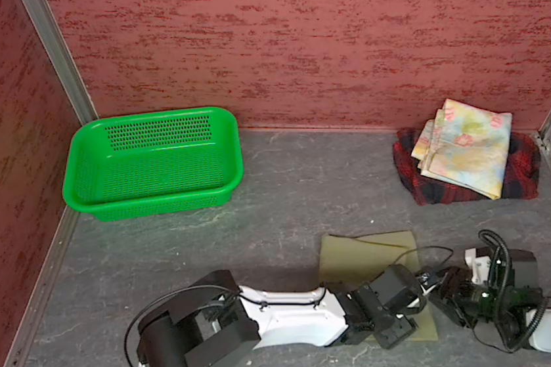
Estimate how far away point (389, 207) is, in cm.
109.6
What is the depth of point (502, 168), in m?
1.068
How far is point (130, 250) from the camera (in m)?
1.016
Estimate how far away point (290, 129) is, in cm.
126.7
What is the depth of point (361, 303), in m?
0.708
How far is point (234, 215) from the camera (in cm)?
107.9
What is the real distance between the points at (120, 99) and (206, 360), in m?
0.888
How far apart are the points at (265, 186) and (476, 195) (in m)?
0.483
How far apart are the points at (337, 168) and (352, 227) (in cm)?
17.2
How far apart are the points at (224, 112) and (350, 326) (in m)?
0.679
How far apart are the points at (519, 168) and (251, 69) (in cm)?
67.1
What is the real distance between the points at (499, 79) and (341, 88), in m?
0.382
